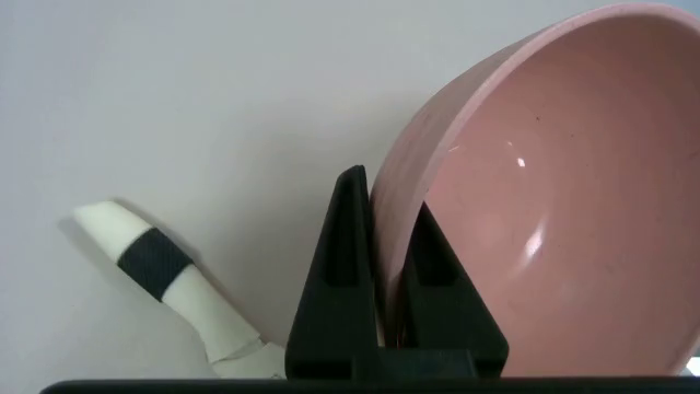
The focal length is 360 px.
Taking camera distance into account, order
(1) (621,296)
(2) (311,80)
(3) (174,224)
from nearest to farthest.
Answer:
(1) (621,296), (3) (174,224), (2) (311,80)

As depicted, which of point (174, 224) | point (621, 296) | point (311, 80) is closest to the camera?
point (621, 296)

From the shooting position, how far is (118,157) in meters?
0.201

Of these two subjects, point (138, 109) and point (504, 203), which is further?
point (138, 109)

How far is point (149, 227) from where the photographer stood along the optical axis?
0.184 metres

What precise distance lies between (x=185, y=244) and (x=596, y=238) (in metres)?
0.201

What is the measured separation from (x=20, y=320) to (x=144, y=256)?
5.9cm

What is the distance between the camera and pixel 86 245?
0.592ft

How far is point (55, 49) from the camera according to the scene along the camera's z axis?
0.216 metres

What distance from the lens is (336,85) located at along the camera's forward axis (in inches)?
9.55

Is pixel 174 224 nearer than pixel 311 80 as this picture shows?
Yes

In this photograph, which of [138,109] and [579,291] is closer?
[579,291]

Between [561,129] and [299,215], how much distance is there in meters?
0.141

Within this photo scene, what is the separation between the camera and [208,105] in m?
0.227

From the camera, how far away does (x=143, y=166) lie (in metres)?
0.203

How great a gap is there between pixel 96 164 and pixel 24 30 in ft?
0.337

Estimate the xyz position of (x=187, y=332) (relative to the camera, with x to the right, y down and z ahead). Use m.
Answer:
(-0.080, 0.064, 0.176)

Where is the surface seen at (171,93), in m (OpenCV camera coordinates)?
(-0.112, -0.067, 0.224)

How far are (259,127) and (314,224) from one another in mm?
73

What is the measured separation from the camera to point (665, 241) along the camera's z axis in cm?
14.3

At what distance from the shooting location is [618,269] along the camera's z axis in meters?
0.152

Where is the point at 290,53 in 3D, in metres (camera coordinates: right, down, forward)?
(-0.040, -0.100, 0.242)

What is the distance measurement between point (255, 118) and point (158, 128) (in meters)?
0.057
